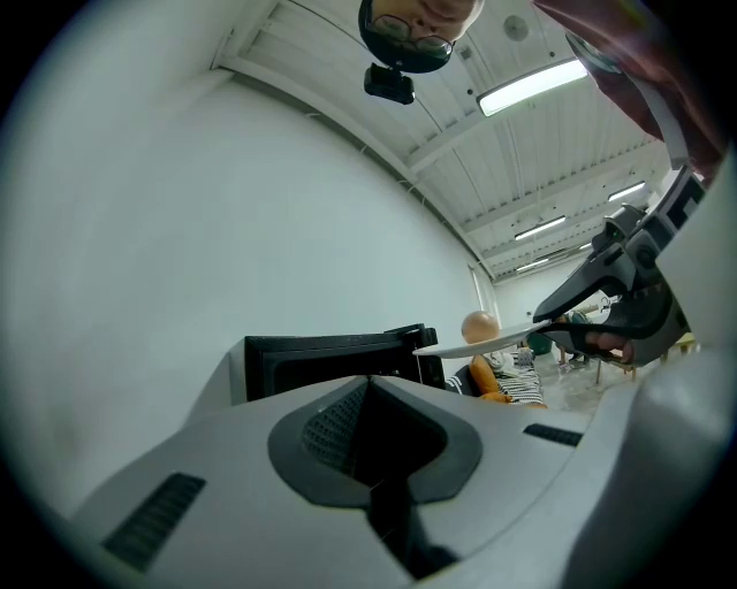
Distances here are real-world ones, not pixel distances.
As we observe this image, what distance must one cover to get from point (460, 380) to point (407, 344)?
1328 mm

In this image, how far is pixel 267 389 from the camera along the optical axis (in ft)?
0.728

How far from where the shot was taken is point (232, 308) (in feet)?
1.630

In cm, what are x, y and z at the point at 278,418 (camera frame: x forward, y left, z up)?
(5.8, 3.7, -5.1)

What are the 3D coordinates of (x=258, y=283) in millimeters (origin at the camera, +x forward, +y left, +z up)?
(578, 404, 41)

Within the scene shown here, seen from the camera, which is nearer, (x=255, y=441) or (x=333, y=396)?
(x=255, y=441)

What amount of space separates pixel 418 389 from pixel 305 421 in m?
0.060

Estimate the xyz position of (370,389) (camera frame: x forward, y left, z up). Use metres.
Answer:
(0.098, -0.001, -0.058)

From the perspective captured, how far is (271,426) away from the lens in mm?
52

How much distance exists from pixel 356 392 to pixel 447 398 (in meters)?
0.050

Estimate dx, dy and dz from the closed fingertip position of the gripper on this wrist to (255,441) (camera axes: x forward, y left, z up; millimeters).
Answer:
(-67, 47, 3)

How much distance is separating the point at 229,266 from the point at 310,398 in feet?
2.162

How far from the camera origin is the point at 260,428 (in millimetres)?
50

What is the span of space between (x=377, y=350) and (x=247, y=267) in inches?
21.44

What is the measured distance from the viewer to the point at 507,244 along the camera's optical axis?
11.924ft

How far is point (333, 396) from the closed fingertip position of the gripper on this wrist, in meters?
0.039

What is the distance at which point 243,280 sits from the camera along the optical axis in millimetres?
544

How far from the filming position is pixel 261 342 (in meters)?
0.242

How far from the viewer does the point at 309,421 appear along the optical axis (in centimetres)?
6.0

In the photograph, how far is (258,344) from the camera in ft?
0.779

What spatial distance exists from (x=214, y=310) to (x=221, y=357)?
0.505ft

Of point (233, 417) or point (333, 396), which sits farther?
point (333, 396)
